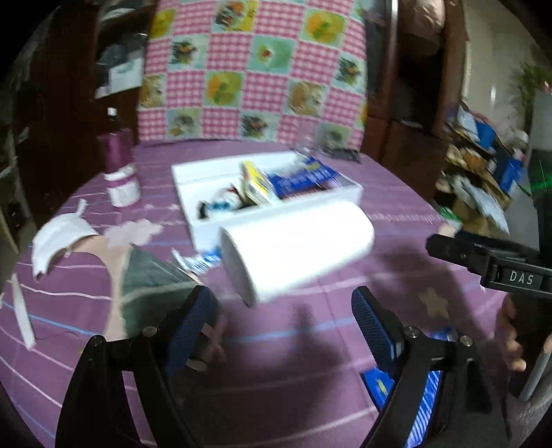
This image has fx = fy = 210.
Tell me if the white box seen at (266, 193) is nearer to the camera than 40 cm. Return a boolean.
True
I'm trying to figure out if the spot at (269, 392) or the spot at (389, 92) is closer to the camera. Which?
The spot at (269, 392)
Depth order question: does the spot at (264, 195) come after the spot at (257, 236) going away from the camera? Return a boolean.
True
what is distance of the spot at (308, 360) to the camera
14.5 cm
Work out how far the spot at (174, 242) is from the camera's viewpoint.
23.8 cm
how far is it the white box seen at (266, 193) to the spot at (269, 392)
21.1 cm
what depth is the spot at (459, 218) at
92.9 cm
